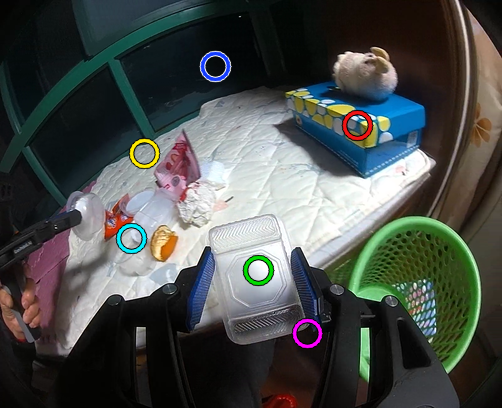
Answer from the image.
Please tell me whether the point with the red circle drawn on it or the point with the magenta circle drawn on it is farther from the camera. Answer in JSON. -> {"estimate": "point with the magenta circle drawn on it"}
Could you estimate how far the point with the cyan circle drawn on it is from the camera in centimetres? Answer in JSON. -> {"estimate_cm": 30.1}
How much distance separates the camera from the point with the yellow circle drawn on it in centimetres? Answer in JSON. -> {"estimate_cm": 59.9}
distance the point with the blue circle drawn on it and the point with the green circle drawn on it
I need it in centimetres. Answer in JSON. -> {"estimate_cm": 82.1}
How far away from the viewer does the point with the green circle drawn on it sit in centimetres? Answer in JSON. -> {"estimate_cm": 10.6}
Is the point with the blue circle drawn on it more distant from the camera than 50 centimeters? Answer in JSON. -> {"estimate": true}
